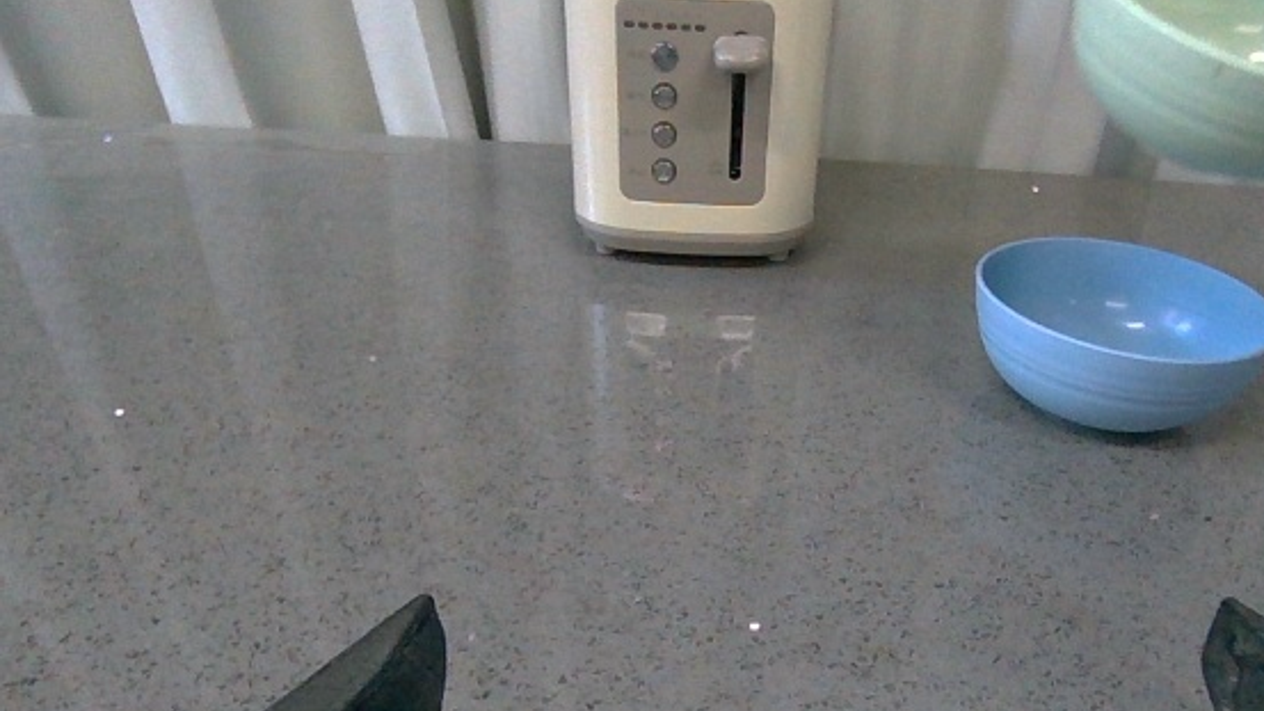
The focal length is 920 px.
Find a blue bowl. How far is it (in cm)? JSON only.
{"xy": [1134, 309], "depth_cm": 46.6}
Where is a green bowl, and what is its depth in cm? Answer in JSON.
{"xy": [1201, 83], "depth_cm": 31.2}
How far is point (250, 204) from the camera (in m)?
0.644
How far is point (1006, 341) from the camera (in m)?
0.397
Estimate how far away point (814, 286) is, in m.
0.547
